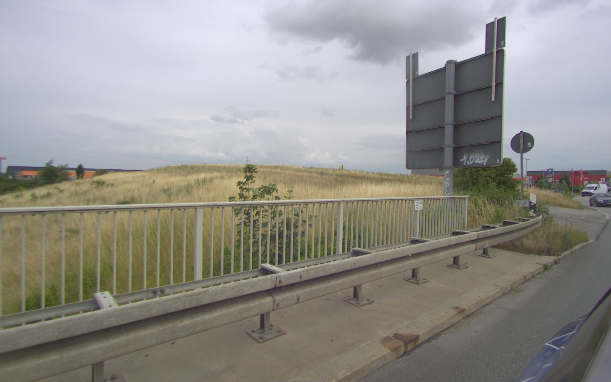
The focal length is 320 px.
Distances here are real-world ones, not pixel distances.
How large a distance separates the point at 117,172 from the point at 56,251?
158ft

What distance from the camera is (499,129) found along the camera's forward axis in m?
9.72

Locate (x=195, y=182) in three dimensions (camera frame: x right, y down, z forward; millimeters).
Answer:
(-9660, -437, 28804)

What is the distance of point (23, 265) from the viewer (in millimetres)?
16082

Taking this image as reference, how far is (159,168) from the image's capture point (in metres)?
59.4

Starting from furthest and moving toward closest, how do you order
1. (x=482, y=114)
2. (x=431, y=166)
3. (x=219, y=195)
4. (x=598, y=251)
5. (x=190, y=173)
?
(x=190, y=173), (x=219, y=195), (x=431, y=166), (x=482, y=114), (x=598, y=251)

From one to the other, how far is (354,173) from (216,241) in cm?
3552

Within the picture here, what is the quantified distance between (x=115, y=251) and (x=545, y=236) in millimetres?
15926

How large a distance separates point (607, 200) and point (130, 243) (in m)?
43.8

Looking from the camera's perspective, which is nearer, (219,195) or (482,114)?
(482,114)

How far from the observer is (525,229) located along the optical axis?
680 cm

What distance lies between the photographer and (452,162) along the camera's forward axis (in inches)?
425

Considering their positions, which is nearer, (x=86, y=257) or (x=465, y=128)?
(x=465, y=128)

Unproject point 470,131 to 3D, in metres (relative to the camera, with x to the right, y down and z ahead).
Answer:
(5.65, -1.78, 10.54)

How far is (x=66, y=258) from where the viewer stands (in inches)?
638

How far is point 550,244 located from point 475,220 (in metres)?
1.94

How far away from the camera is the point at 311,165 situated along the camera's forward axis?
55.8 meters

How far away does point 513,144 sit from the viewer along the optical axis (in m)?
9.36

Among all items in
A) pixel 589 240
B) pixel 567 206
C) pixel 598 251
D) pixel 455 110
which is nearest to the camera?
pixel 598 251

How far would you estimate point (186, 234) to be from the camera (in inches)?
534

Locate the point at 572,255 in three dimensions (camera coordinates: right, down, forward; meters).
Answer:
(5.96, 1.45, 6.95)

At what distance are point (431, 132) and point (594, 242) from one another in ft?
18.5

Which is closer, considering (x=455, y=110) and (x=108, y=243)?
(x=455, y=110)
